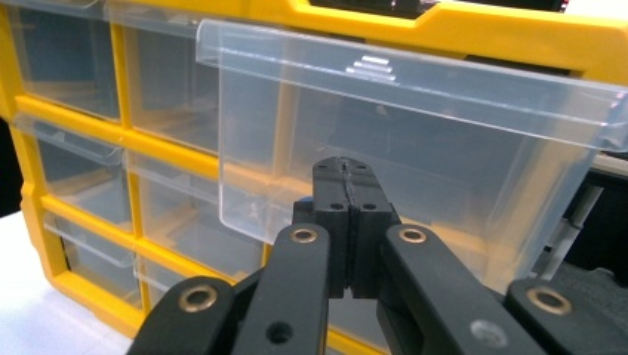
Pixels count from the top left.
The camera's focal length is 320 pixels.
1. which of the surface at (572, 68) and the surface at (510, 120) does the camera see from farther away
The surface at (572, 68).
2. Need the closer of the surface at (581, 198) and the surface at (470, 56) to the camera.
The surface at (470, 56).
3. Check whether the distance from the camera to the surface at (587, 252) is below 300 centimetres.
Yes.
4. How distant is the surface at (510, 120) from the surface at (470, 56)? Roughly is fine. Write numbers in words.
Five centimetres.
